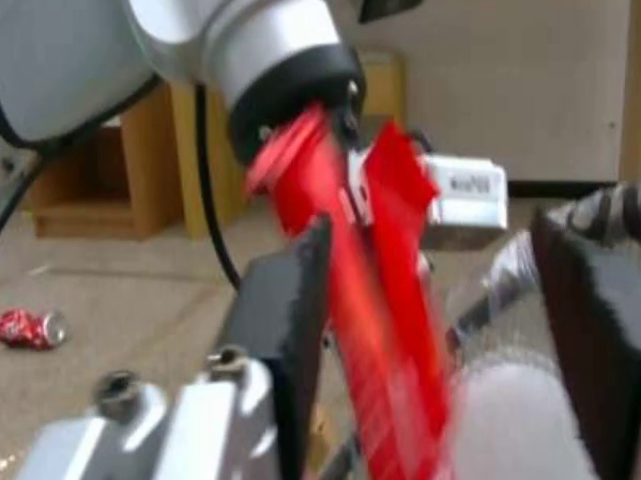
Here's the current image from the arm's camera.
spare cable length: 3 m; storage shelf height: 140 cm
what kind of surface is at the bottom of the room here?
it's a plain, beige-grey floor.
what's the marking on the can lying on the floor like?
white markings on red
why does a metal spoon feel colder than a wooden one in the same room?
metal conducts heat away from your hand faster than wood does.
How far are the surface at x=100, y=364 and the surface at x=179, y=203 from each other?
0.81 metres
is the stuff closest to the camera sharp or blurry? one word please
blurry
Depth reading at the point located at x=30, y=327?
1.20 metres
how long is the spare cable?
the spare cable is 3 m long.
